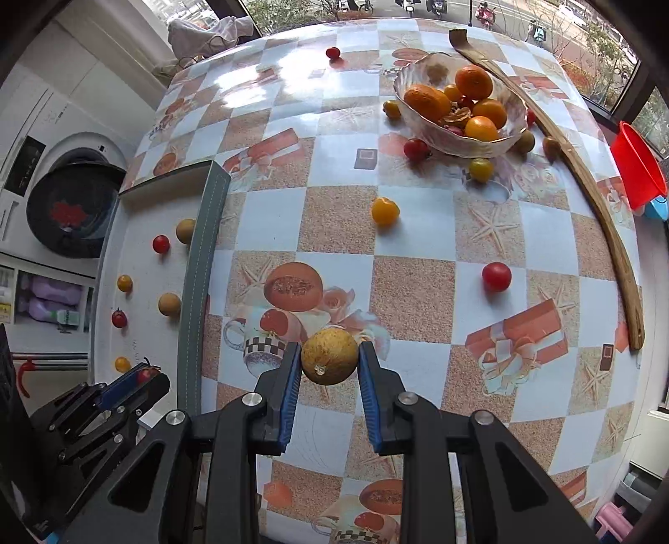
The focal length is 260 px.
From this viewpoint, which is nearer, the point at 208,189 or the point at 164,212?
the point at 208,189

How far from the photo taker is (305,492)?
17.5 cm

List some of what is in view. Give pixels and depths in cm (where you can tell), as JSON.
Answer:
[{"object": "glass bowl", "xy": [422, 126]}, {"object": "yellow tomato", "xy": [385, 210], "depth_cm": 18.6}, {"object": "curved wooden stick", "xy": [602, 218]}, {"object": "lone red tomato", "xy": [333, 52]}, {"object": "brown longan", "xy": [329, 362], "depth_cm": 10.0}, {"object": "table", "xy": [418, 293], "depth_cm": 18.5}]

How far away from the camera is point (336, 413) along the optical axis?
0.18 m

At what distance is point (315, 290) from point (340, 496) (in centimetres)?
18.3

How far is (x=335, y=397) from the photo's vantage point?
187mm

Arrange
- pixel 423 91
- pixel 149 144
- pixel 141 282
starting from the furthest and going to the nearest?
pixel 149 144 > pixel 141 282 > pixel 423 91

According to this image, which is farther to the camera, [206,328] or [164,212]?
[164,212]

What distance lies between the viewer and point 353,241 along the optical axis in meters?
0.20

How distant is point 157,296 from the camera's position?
24.7 cm

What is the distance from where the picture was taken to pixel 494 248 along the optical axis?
17.4cm

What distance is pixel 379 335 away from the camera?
18.6 cm

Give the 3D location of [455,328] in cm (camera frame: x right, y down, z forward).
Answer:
(9.5, 3.2, 17.3)

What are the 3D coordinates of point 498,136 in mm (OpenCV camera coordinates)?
(146, -128, 157)

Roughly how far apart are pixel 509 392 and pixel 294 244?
217 millimetres

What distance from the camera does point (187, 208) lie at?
0.845ft

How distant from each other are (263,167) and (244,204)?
0.150 ft

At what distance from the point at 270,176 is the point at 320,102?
112mm
